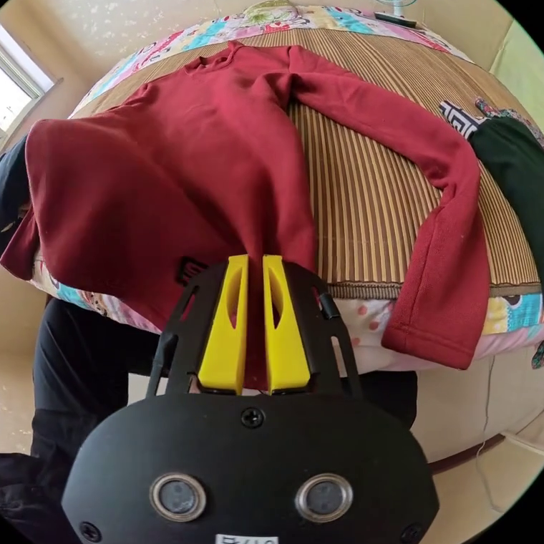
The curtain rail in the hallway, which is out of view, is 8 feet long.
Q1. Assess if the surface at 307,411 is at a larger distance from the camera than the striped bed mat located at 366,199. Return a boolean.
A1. False

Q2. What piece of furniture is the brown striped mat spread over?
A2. Bed

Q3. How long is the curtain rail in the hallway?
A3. 8 feet

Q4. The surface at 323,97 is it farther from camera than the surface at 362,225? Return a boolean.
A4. True

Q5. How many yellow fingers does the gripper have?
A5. Two yellow fingers

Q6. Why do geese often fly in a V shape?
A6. Flying in a V lets each goose save energy by riding the rising air from the wings of the bird ahead.

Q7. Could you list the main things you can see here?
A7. There is a red long-sleeved top, a striped mat on a bed with colourful bedding, a dark green garment, a window, someone's dark trousers and a black and yellow gripper.

